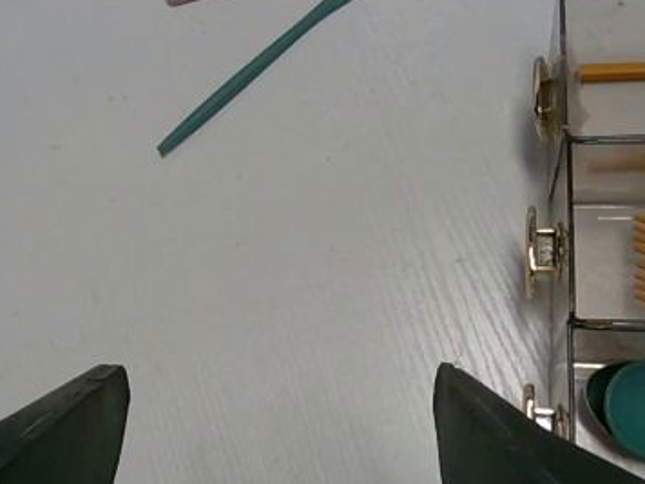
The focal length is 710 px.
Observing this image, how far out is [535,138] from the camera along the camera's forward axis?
373mm

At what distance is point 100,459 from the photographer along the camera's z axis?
129 millimetres

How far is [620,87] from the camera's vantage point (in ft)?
1.221

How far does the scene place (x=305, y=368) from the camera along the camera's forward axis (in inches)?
13.64

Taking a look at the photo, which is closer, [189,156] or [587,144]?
[587,144]

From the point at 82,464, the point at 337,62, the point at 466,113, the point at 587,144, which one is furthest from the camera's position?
the point at 337,62

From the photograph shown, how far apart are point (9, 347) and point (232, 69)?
20.3cm

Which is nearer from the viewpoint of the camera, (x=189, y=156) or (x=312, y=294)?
(x=312, y=294)

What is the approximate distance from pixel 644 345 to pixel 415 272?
0.112 m

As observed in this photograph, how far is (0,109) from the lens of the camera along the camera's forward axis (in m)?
0.450

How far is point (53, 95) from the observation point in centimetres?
44.7

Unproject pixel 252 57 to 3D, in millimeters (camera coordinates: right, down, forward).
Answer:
(-41, -108, 427)

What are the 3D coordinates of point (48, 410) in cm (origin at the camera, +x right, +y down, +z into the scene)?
(-4.4, 2.7, 11.1)

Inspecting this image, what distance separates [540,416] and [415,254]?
108mm

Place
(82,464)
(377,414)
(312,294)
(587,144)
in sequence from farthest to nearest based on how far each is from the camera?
(312,294), (377,414), (587,144), (82,464)

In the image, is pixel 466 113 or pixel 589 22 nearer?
pixel 589 22

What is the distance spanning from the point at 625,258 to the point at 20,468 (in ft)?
0.999

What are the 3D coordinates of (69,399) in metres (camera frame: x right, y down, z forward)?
(-0.043, 0.027, 0.117)

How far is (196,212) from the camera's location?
39.3cm

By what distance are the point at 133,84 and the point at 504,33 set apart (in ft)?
0.715

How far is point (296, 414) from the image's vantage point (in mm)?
338

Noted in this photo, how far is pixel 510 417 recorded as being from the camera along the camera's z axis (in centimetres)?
11.1

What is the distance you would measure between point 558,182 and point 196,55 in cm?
23.1
